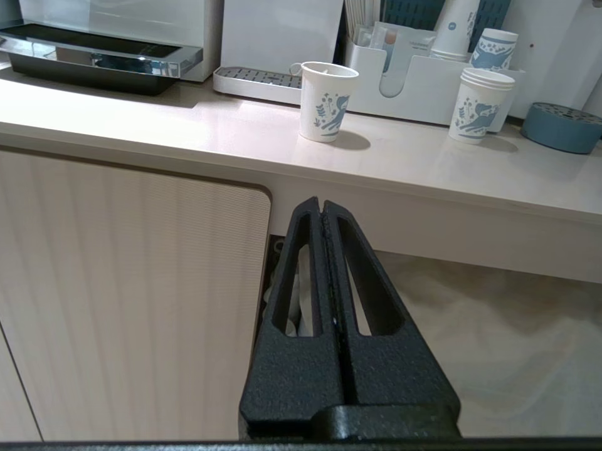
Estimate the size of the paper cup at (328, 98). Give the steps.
Real size ≈ 10.5 cm
Edges: (328, 141), (329, 63)
Size in the image = √((329 - 328)² + (141 - 63)²) = 78 px
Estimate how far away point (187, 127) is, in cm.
52.7
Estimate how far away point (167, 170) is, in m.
0.489
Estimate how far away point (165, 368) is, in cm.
68.1
